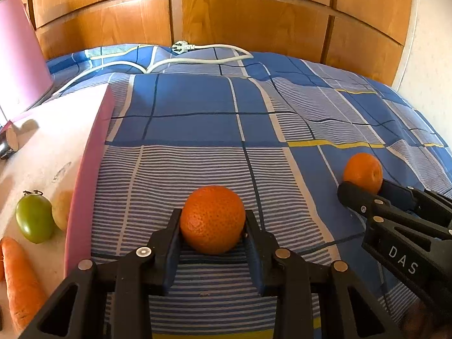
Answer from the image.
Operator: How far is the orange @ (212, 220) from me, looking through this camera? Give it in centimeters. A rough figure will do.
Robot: It's about 9 cm away.
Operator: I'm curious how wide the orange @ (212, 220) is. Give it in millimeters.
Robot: It measures about 33 mm.
